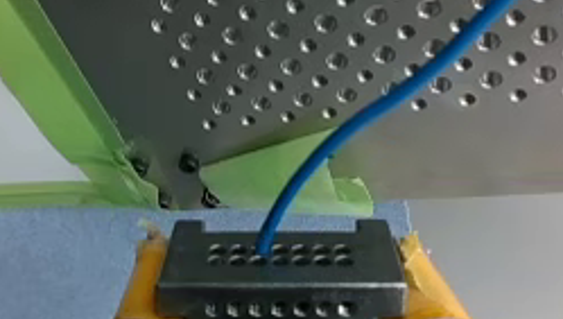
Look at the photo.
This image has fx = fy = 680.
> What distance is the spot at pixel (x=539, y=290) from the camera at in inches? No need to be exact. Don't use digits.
eighteen inches
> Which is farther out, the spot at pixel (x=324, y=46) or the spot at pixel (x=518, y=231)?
the spot at pixel (x=518, y=231)
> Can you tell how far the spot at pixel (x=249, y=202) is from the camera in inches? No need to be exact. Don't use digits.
fourteen inches
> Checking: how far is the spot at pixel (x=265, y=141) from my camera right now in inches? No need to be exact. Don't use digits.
thirteen inches
